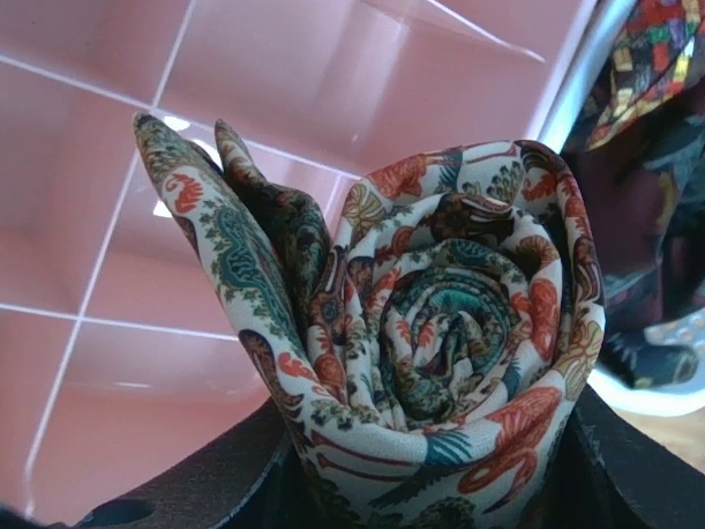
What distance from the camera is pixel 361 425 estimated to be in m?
0.083

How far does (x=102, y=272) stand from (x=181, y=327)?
40 mm

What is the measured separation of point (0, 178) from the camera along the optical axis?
0.255 meters

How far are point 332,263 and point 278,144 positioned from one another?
0.195 meters

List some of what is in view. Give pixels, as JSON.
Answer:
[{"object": "rolled tie", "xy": [442, 325]}]

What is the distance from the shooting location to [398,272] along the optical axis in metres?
0.107

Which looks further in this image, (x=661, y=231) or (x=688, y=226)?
(x=688, y=226)

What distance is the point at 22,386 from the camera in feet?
0.928

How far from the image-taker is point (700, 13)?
0.754 ft

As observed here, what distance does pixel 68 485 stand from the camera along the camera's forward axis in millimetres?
309

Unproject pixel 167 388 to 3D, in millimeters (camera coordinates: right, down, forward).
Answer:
(-74, 51, 317)

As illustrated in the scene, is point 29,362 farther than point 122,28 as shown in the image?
Yes

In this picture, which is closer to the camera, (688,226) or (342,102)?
(342,102)

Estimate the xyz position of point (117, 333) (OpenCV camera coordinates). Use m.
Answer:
(-0.088, 0.026, 0.296)

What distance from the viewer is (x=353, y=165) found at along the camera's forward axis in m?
0.321

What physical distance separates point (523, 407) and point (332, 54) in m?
0.231

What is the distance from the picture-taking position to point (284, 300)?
0.102m

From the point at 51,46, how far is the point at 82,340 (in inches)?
4.17
